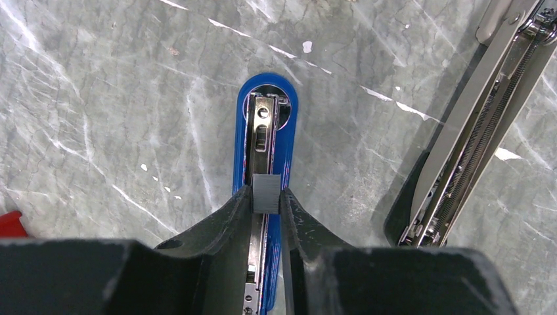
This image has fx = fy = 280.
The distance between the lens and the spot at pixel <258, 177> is 13.2 cm.
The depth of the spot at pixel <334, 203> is 18.5 cm.
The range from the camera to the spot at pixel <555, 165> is 17.9 cm.
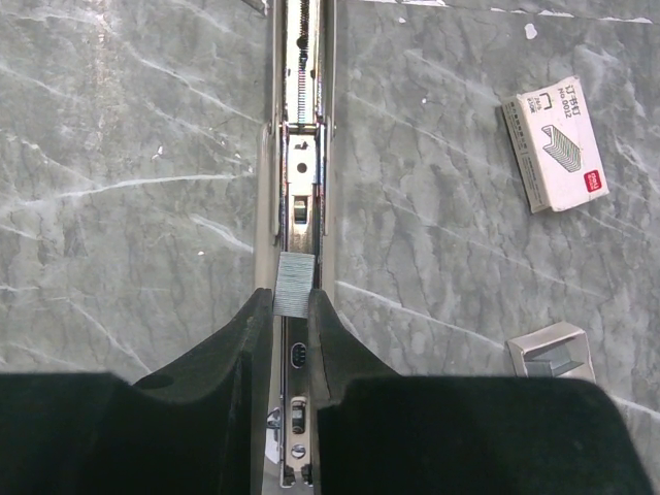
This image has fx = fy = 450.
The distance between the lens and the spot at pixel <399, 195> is 20.2 cm.
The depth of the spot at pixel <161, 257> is 18.7 cm.
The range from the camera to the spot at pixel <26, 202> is 17.7 cm.
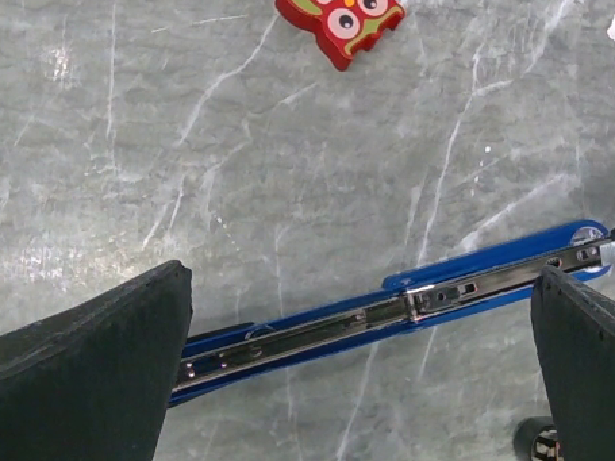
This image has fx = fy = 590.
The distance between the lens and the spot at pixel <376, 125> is 33.3 cm.
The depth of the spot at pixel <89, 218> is 30.1 cm.
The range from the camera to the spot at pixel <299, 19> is 32.2 cm.
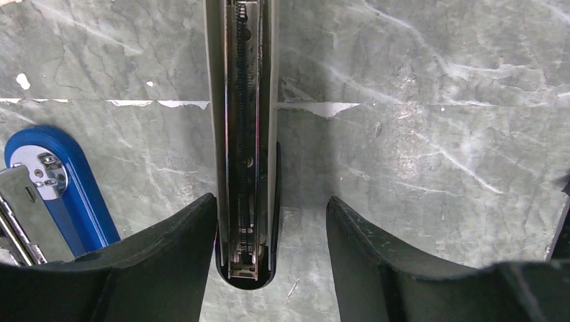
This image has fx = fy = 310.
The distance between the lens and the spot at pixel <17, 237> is 13.2 cm.
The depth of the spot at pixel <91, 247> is 15.8 cm.
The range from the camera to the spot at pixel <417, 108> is 13.5 cm.
